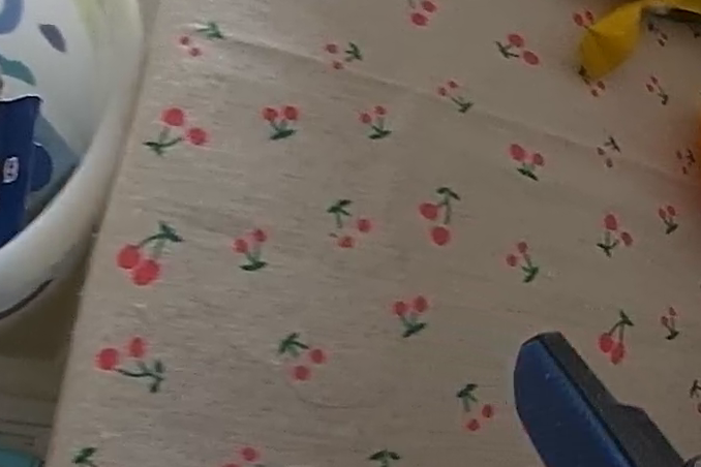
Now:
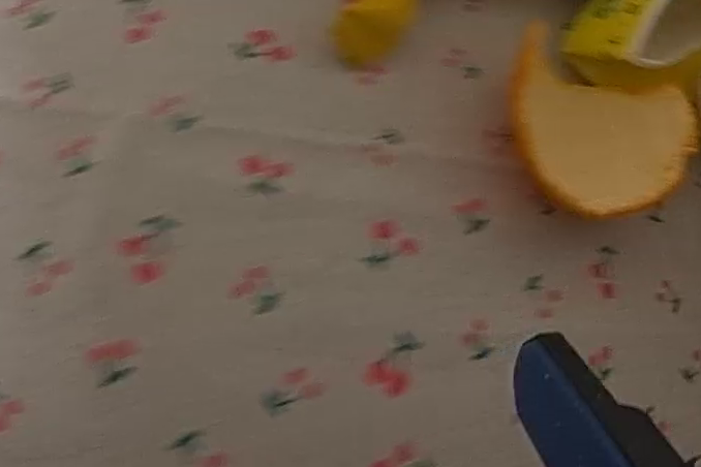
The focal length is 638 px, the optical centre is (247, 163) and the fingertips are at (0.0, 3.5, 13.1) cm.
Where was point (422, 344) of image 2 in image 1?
[633, 322]
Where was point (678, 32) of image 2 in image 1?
out of view
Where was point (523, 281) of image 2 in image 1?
[700, 280]
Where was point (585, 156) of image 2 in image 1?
out of view
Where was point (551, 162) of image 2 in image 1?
out of view
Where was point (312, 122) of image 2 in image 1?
[557, 122]
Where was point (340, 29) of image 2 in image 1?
[584, 45]
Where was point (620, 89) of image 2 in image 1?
out of view
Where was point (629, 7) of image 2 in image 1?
out of view
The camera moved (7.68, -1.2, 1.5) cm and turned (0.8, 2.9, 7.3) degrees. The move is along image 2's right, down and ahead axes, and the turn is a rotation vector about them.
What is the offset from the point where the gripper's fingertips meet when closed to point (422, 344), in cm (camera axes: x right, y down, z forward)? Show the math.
Match in image 1: (633, 322)
Lens distortion: too large to triangulate
Depth ~ 17.2 cm
Right of the camera ~ 5.0 cm
Down from the camera ~ 5.2 cm
From the fingertips = (right, down, depth) - fingertips = (5.0, 5.2, 17.2) - (0.0, 3.5, 13.1) = (5.0, 1.7, 4.1) cm
Would the fingertips close on that exact spot? no
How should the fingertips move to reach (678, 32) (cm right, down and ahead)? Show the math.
Match in image 1: out of view, so can't triangulate
Depth ~ 19.0 cm
Right of the camera ~ 15.7 cm
Down from the camera ~ -4.8 cm
From the fingertips = (right, down, depth) - fingertips = (15.7, -4.8, 19.0) - (0.0, 3.5, 13.1) = (15.7, -8.3, 5.9) cm
Would the fingertips close on that exact spot? no
